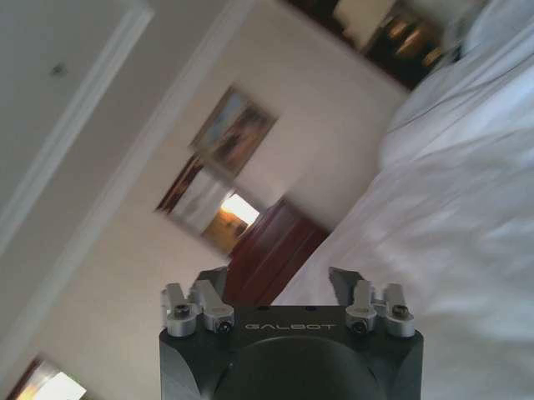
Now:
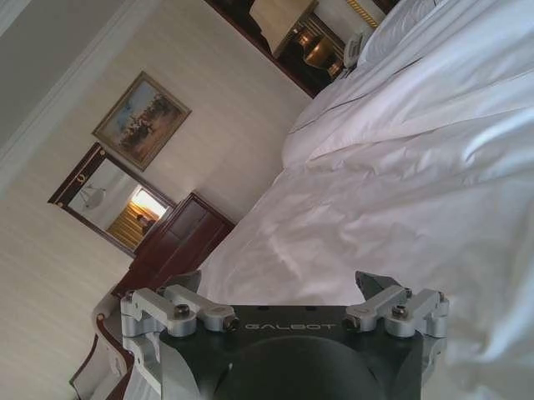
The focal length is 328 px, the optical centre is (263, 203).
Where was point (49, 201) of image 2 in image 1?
[158, 207]
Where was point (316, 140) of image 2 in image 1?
[426, 137]
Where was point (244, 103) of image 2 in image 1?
[331, 105]
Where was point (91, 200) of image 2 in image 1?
[191, 205]
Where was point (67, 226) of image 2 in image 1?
[170, 231]
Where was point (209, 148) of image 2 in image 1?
[296, 153]
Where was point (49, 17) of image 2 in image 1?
[154, 46]
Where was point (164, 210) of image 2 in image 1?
[255, 216]
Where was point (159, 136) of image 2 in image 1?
[249, 144]
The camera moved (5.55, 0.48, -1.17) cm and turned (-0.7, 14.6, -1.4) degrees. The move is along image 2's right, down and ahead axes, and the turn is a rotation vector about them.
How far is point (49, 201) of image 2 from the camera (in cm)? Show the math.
In image 1: (158, 207)
Lens distortion: small
Without the rotation = (158, 207) rotated by (0.7, -14.6, 1.4) degrees = (55, 199)
Disparity in x = 55 - 49 = 6 px, too small to triangulate
Estimated depth: about 313.4 cm
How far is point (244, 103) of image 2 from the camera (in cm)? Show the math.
In image 1: (331, 105)
Lens distortion: small
Without the rotation = (331, 105) rotated by (0.7, -14.6, 1.4) degrees = (249, 103)
Disparity in x = 249 - 244 = 5 px, too small to triangulate
Estimated depth: about 342.4 cm
